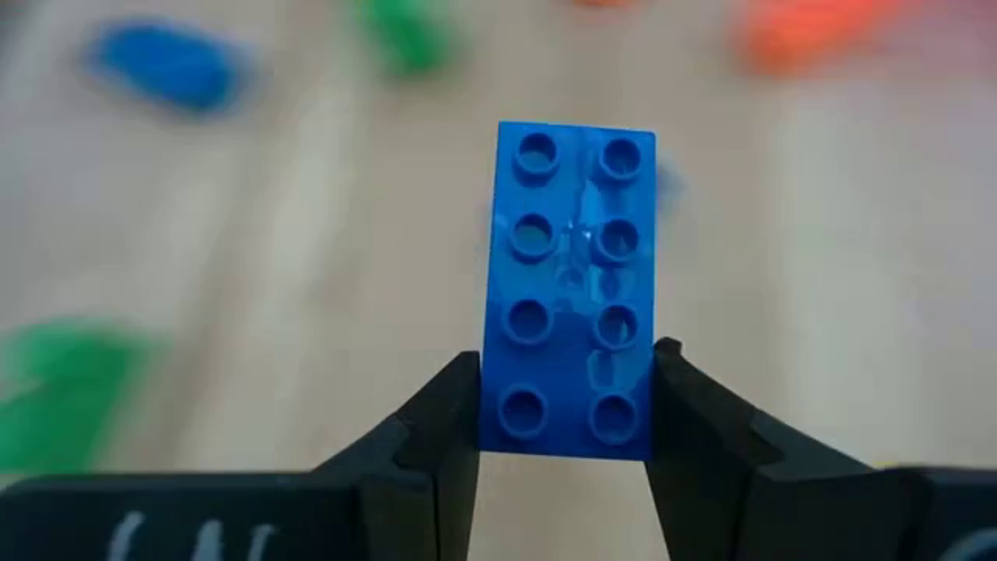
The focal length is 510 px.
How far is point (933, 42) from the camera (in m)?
0.24
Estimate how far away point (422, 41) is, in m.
0.25
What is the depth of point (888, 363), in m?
0.19
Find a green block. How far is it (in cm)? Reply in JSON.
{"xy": [73, 360], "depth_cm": 18.1}
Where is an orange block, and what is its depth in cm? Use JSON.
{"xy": [795, 30], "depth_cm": 24.7}
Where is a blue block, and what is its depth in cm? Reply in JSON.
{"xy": [569, 314], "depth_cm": 9.4}
